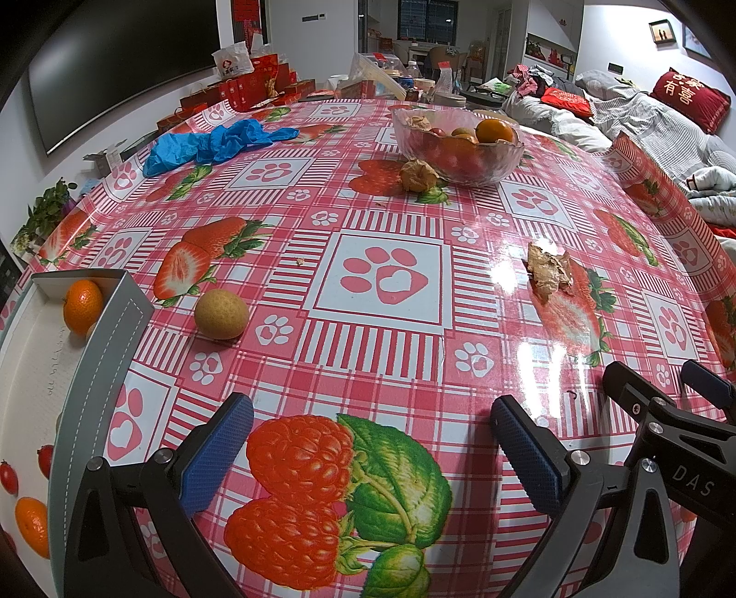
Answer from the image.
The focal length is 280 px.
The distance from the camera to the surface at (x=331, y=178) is 22.6 cm.
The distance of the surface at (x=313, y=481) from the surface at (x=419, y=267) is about 12.4 cm.
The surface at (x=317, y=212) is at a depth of 19.5 cm.
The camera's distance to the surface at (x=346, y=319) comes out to 14.0 cm.
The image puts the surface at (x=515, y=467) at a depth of 8.1 cm.
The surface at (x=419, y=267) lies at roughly 16.1 cm from the camera.
